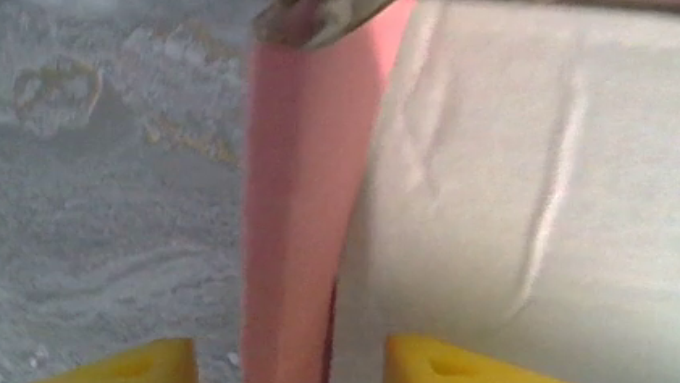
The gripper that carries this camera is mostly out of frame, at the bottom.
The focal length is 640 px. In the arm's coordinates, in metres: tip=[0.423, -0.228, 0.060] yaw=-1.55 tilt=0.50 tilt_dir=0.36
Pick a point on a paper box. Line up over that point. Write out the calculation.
Paper box: pixel (522, 164)
Going straight down, the gripper lands at: (309, 327)
Error right in the image ~ 0.038 m
Error up in the image ~ 0.030 m
Image right, in the arm's axes = (cos(yaw), sin(yaw)) = (cos(-1.55), sin(-1.55)) = (0.021, -1.000)
Image up, in the arm's axes = (-sin(yaw), cos(yaw)) = (1.000, 0.021)
Move = error right * image right + error up * image up = 0.038 * (0.021, -1.000) + 0.030 * (1.000, 0.021) = (0.031, -0.037) m
Goal = tip + move = (0.423, -0.228) + (0.031, -0.037) = (0.454, -0.265) m
Length of the move = sqrt(0.031**2 + (-0.037)**2) = 0.048 m
Lined up to begin with (within 0.02 m)? 0.048 >= 0.02, so no
